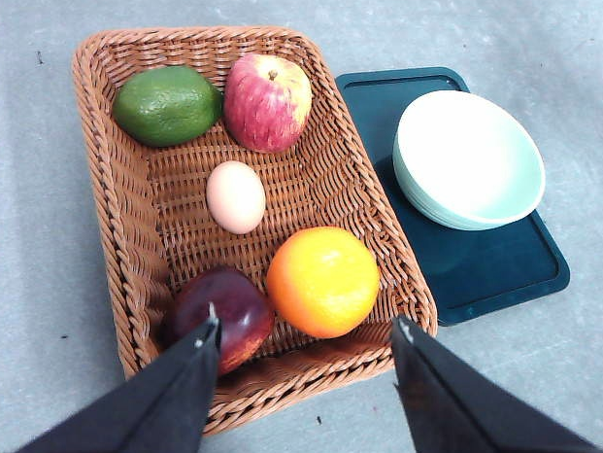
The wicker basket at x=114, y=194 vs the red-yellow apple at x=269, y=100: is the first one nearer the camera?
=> yes
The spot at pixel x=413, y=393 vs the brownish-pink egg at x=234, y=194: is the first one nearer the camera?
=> yes
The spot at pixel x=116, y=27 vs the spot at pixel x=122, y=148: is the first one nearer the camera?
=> no
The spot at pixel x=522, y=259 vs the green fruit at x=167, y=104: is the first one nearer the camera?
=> no
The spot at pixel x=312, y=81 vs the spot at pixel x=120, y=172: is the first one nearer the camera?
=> no
